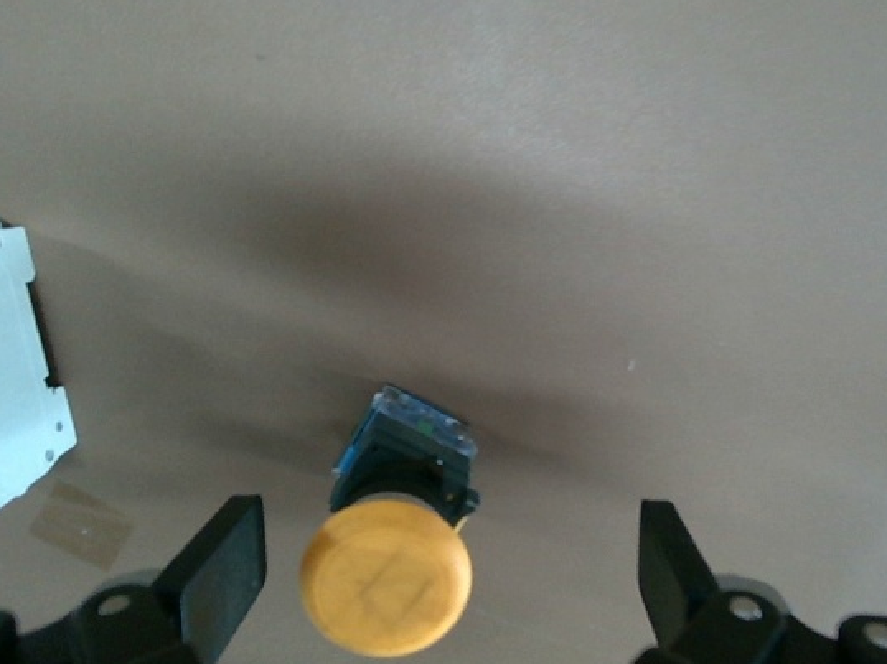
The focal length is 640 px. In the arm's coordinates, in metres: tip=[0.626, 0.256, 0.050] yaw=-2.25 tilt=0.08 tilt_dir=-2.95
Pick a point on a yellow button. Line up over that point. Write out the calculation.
Yellow button: at (384, 587)
Going straight down, the gripper lands at: (458, 516)
Gap right in the picture ≈ -0.017 m
Gap up in the picture ≈ -0.003 m
Picture right, in the arm's axes = (cos(yaw), sin(yaw)) = (cos(-2.25), sin(-2.25)) = (-0.628, -0.778)
Picture up, in the arm's axes = (-sin(yaw), cos(yaw)) = (0.778, -0.628)
Move = gap right × picture right + gap up × picture up = -0.017 × (-0.628, -0.778) + (-0.003) × (0.778, -0.628) = (0.008, 0.015) m
Target = tip + move = (0.626, 0.256) + (0.008, 0.015) = (0.634, 0.271) m
Distance to move = √(0.008² + 0.015²) = 0.017 m
Lined up before moving (within 0.02 m)? 0.017 < 0.02, so yes
